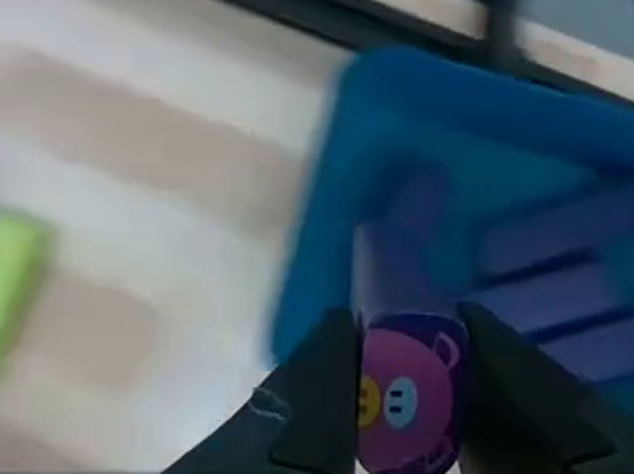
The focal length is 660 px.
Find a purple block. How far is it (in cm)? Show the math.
Location: (602, 353)
Edges: (611, 323), (625, 373)
Size in pixels = √((625 − 611)² + (373 − 323)²) = 52 px
Physical size ≈ 2.2 cm
Distance = focal length × physical size ÷ size in pixels = 660 × 2.2 ÷ 52 = 27.9 cm
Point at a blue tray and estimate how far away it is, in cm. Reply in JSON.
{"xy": [525, 142], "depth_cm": 28.9}
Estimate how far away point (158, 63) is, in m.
0.31
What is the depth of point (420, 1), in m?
0.30
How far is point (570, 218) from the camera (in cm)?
28.7
